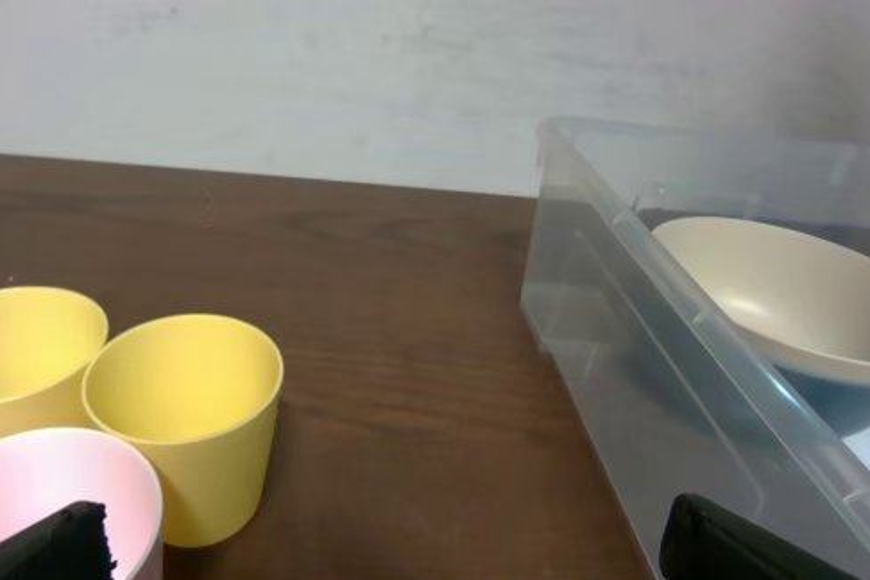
the yellow cup near (185, 376), width
Reply in plain English.
Roughly 6.4cm.
What is the real-world size of the yellow cup near (185, 376) at its longest? Reply in plain English.
close to 9.5cm
If I'm looking through this camera, how far away is the yellow cup near (185, 376)? Reply in plain English.
I'd estimate 27.4cm.
